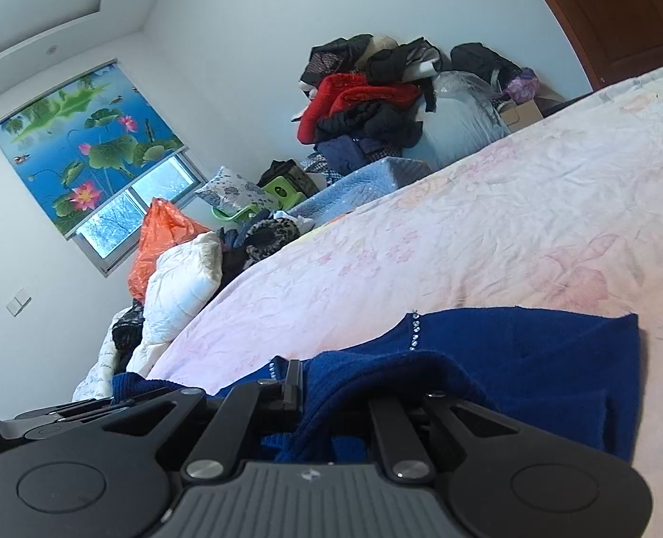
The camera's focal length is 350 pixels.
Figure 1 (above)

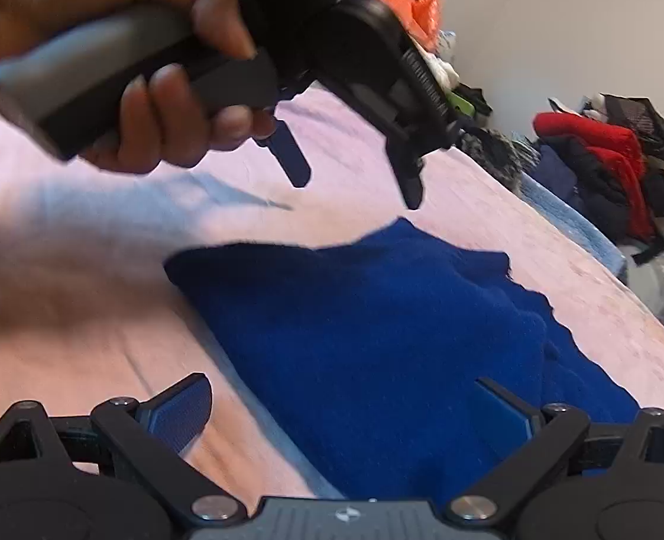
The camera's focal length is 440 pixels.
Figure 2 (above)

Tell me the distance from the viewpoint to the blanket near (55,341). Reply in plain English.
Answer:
By my estimate, the blanket near (55,341) is 144 mm from the camera.
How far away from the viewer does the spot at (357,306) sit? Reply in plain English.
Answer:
Seen from the camera, the spot at (357,306) lies at a depth of 232 mm.
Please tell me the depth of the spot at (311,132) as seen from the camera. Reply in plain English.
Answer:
From the lens, the spot at (311,132) is about 481 mm away.
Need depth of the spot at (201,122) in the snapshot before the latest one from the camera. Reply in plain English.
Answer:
Looking through the camera, the spot at (201,122) in the snapshot before the latest one is about 2778 mm away.
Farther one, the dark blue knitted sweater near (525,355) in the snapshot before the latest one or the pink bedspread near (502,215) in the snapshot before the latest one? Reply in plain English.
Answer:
Comparing the dark blue knitted sweater near (525,355) in the snapshot before the latest one with the pink bedspread near (502,215) in the snapshot before the latest one, the object at greater depth is the pink bedspread.
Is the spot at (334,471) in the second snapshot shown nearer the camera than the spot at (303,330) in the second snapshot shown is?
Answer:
Yep.
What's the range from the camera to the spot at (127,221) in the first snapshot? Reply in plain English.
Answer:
The distance between the lens and the spot at (127,221) in the first snapshot is 2216 mm.
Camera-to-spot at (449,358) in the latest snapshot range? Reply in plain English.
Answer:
The picture puts the spot at (449,358) in the latest snapshot at a depth of 224 mm.
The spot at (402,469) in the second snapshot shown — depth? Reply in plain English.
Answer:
The picture puts the spot at (402,469) in the second snapshot shown at a depth of 159 mm.
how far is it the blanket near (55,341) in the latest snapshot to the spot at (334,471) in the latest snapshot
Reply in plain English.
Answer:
The 3D distance between the blanket near (55,341) in the latest snapshot and the spot at (334,471) in the latest snapshot comes to 117 mm.
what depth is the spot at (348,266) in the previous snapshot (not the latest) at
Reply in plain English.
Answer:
Along the camera's viewing axis, the spot at (348,266) in the previous snapshot (not the latest) is 514 mm out.
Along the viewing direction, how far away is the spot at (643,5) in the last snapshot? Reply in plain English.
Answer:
The camera is separated from the spot at (643,5) in the last snapshot by 1771 mm.
